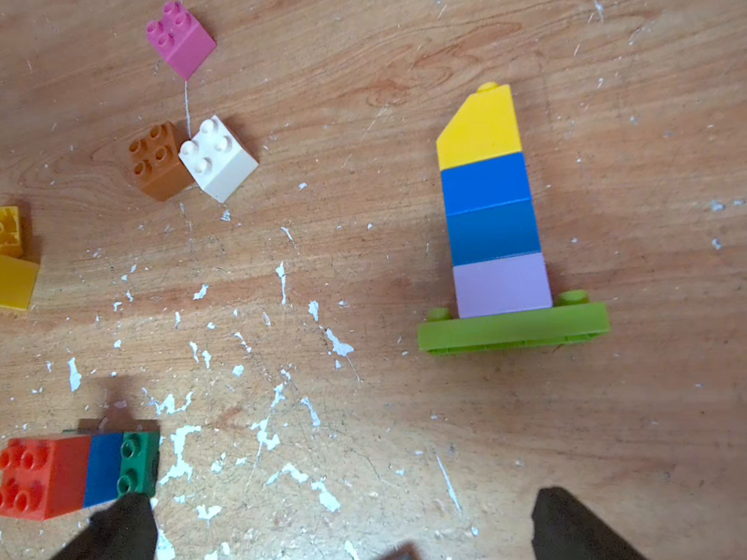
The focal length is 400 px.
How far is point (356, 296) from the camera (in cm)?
20.1
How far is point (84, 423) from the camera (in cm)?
24.2
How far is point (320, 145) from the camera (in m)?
0.228
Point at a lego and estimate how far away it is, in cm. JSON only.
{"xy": [218, 161], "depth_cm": 22.5}
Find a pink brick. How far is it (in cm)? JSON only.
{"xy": [504, 285], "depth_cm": 14.9}
